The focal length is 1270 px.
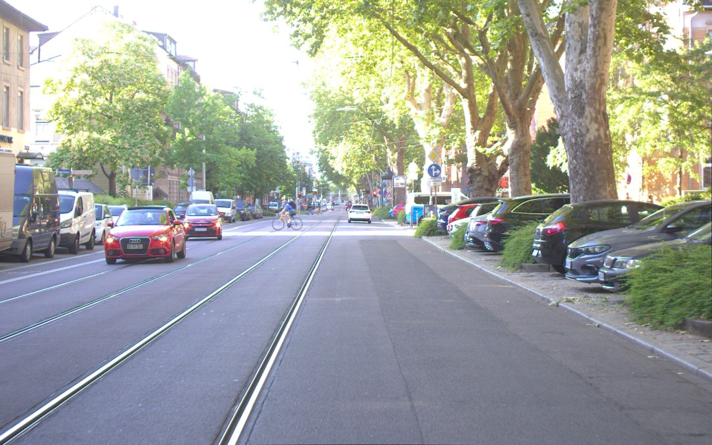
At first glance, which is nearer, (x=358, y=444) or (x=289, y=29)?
(x=358, y=444)

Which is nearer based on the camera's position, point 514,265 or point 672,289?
point 672,289

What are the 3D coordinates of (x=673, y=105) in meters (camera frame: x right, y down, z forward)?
(14.74, -5.17, 58.60)

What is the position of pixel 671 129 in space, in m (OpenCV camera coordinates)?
(14.78, -4.08, 59.04)

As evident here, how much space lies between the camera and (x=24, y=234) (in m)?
34.6

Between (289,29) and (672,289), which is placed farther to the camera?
(289,29)

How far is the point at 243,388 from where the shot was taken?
10.3 m

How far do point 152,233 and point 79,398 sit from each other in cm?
2212

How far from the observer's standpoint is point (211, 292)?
20874 millimetres

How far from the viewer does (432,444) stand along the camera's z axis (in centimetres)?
796

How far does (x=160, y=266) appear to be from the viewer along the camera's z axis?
1161 inches

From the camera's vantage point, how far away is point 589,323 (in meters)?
16.5

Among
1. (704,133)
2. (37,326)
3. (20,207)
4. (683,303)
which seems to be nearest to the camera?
(683,303)

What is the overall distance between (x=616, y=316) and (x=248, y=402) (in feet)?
26.5

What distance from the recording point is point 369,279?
971 inches

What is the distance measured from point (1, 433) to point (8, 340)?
5974mm

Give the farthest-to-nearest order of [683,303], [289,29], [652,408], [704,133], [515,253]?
[704,133], [289,29], [515,253], [683,303], [652,408]

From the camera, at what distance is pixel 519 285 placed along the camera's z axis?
77.9 ft

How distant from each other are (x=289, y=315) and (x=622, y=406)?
795cm

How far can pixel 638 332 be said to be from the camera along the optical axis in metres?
14.7

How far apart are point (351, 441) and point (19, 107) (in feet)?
171

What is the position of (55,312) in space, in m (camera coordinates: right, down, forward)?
(-4.08, 1.29, 17.37)

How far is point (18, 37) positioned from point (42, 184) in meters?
23.7
